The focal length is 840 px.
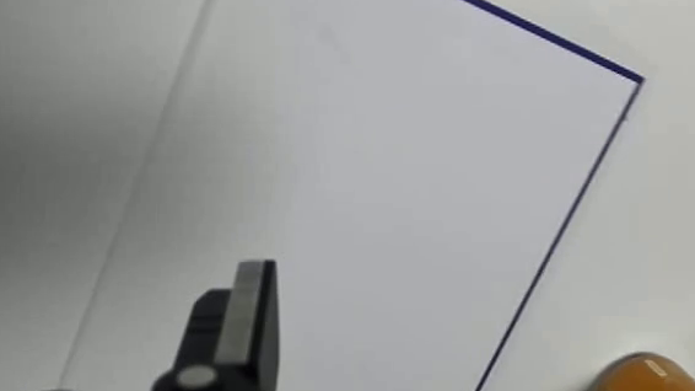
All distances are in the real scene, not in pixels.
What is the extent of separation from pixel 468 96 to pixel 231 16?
109 mm

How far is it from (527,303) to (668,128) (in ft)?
0.354

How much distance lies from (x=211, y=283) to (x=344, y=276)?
0.199 ft

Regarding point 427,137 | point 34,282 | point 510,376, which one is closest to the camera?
point 34,282

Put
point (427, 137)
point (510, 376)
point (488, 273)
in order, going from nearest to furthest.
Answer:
point (427, 137)
point (488, 273)
point (510, 376)

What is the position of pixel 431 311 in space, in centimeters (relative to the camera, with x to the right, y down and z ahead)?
(4.1, 5.6, 40.5)

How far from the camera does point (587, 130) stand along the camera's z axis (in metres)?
0.391

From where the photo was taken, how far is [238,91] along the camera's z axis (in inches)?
13.46

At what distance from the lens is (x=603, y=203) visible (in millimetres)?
409

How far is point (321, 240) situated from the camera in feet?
1.233

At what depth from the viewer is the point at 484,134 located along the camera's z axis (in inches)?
14.87

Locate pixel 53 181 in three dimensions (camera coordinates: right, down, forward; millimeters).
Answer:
(-116, -6, 330)

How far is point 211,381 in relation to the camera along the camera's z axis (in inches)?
4.42

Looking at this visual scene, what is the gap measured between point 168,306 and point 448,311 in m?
0.134

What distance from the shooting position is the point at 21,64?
311 mm

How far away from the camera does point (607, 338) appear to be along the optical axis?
0.440 m

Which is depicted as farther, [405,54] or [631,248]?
[631,248]

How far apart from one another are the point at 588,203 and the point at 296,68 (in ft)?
0.527

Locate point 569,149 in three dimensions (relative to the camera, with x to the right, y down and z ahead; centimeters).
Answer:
(10.3, -2.2, 39.3)

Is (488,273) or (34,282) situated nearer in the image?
(34,282)

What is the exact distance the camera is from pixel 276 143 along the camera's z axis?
0.354 metres

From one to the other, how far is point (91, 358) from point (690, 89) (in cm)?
30.0

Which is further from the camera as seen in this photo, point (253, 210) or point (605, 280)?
point (605, 280)
